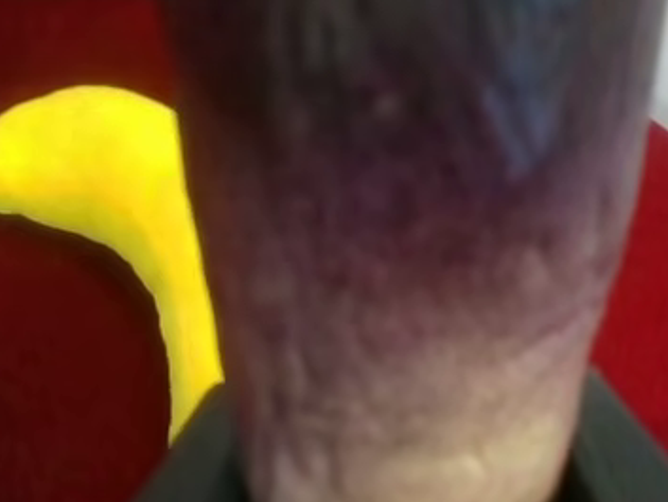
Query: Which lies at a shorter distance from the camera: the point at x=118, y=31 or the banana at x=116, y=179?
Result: the banana at x=116, y=179
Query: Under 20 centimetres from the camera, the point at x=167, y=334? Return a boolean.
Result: false
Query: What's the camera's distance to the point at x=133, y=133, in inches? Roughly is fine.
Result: 14 inches
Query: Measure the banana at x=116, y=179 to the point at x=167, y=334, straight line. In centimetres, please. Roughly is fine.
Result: 5 centimetres
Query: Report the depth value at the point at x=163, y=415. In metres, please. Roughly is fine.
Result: 0.36 metres
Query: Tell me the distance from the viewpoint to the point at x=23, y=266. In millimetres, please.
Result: 384 millimetres
